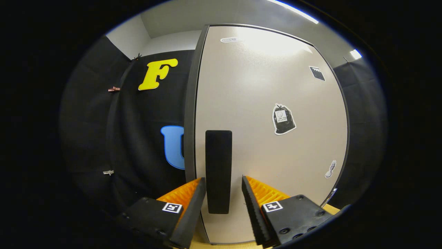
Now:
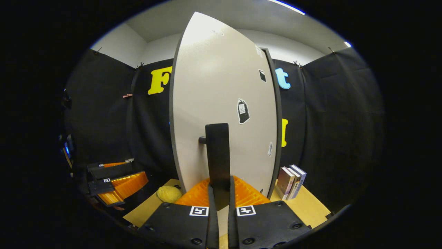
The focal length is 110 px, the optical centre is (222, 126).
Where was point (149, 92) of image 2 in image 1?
[140, 88]
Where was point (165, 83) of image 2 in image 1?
[162, 77]
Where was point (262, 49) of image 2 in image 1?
[309, 44]
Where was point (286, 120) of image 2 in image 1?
hidden
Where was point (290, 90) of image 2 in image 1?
hidden
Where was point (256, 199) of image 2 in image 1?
on the gripper
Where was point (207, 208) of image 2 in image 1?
on the gripper
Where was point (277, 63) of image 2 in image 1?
hidden
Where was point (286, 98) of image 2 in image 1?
hidden
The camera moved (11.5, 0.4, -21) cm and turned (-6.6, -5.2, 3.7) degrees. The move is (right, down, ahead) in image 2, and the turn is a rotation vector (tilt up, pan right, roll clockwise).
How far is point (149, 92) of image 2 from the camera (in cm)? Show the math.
In image 1: (140, 88)
Lens distortion: too large to triangulate
Depth ≈ 79.4 cm
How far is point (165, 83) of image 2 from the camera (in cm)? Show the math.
In image 1: (162, 77)
Lens distortion: too large to triangulate
Depth ≈ 80.2 cm
